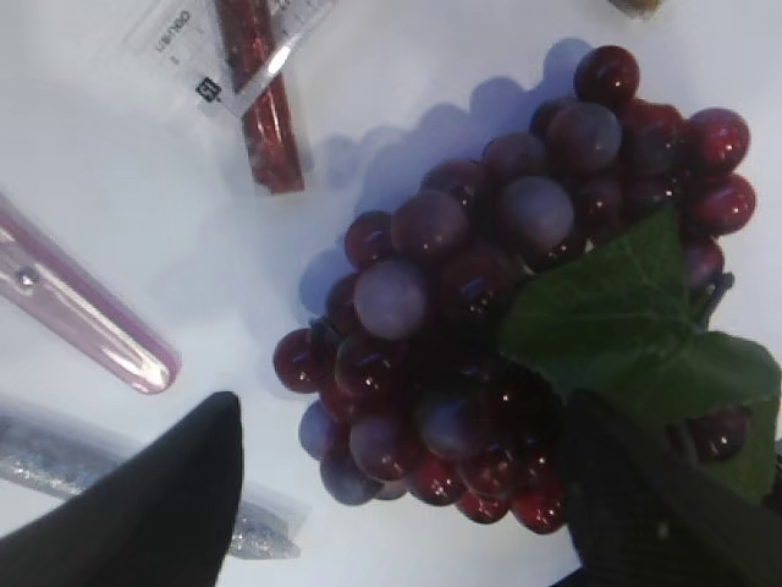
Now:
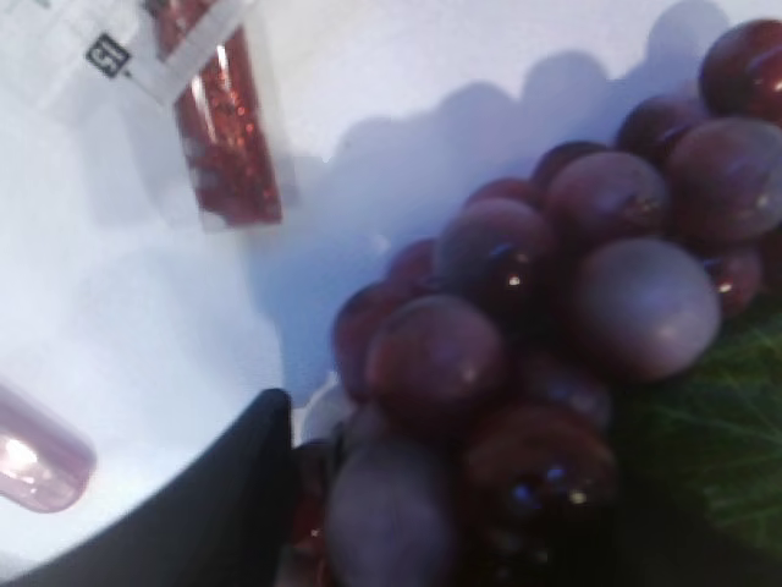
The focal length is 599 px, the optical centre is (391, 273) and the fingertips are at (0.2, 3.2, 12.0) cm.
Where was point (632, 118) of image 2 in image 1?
[536, 113]
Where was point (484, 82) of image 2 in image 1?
[444, 101]
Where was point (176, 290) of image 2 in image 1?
[238, 237]
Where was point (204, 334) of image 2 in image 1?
[255, 267]
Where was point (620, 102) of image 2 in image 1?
[532, 105]
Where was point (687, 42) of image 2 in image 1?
[569, 63]
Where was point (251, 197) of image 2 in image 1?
[285, 174]
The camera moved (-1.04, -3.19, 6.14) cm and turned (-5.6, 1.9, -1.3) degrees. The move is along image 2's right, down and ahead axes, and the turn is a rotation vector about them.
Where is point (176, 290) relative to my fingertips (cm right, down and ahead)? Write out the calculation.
Same point in image 1: (238, 237)
Lens distortion: small
With the camera's turn undone = (238, 237) rotated by (5.6, -1.9, 1.3) degrees = (216, 173)
Parallax in y = 173 - 290 = -117 px
Pixels from centre = 173 - 273 = -100 px
Depth = (focal length * move down - pixels from centre * move ahead) / parallax = (599 * (-3.19) - (-100) * 6.14) / (-117) = (-1910.81 - (-614)) / (-117) = -1296.81 / (-117) = 11.1 cm
Right of the camera = (x - centre x) * depth / focal length = (176 - 391) * 11.1 / 599 = -4.0 cm
Down from the camera = (y - centre y) * depth / focal length = (290 - 273) * 11.1 / 599 = 0.3 cm
From the fingertips = (right, down, depth) - fingertips = (-4.0, 0.3, 11.1) - (0.2, 3.2, 12.0) = (-4.2, -2.9, -0.9) cm
Is that point where the fingertips would close? no
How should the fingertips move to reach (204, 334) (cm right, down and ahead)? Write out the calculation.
Same point in image 1: (255, 267)
Lens distortion: small
With the camera's turn undone = (255, 267) rotated by (5.6, -1.9, 1.3) degrees = (234, 205)
Parallax in y = 205 - 334 = -129 px
Pixels from centre = 205 - 273 = -68 px
Depth = (focal length * move down - pixels from centre * move ahead) / parallax = (599 * (-3.19) - (-68) * 6.14) / (-129) = (-1910.81 - (-417.52)) / (-129) = -1493.29 / (-129) = 11.6 cm
Right of the camera = (x - centre x) * depth / focal length = (204 - 391) * 11.6 / 599 = -3.6 cm
Down from the camera = (y - centre y) * depth / focal length = (334 - 273) * 11.6 / 599 = 1.2 cm
From the fingertips = (right, down, depth) - fingertips = (-3.6, 1.2, 11.6) - (0.2, 3.2, 12.0) = (-3.8, -2.0, -0.4) cm
Is that point where the fingertips would close? no
